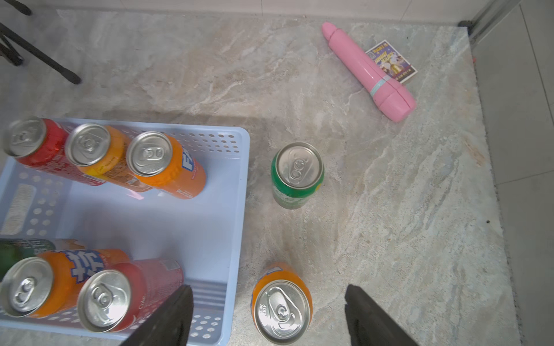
> How far to the side of the end effector does the green aluminium soda can at pixel x=297, y=163 lie?
(A) 1.2 inches to the right (B) 1.2 inches to the left
A
> Please estimate how far the orange can at pixel x=162, y=163 lies ahead of the gripper tips along its pointing axis.
(A) 12.5 inches (B) 6.0 inches (C) 8.7 inches (D) 18.1 inches
B
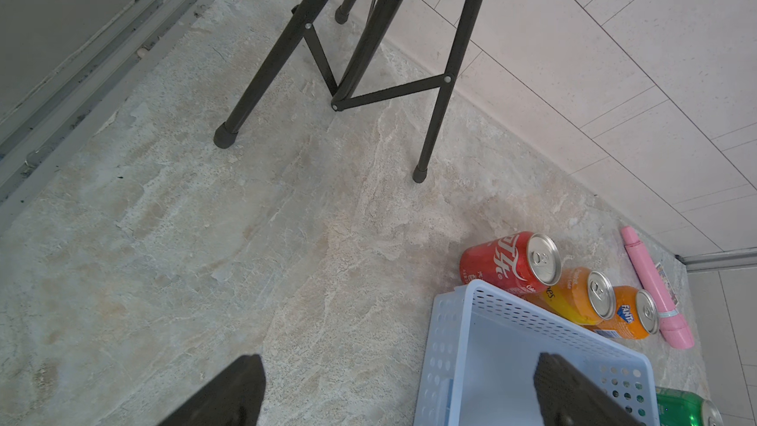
> How far to the side of the end effector does the red can at pixel x=517, y=261 lie?
(A) 4.9 inches to the right (B) 4.9 inches to the left
A
> Please estimate how far the orange can at pixel x=581, y=296 lies ahead of the gripper tips along its pointing axis.
(A) 29.8 inches (B) 7.6 inches (C) 11.9 inches (D) 18.9 inches
B
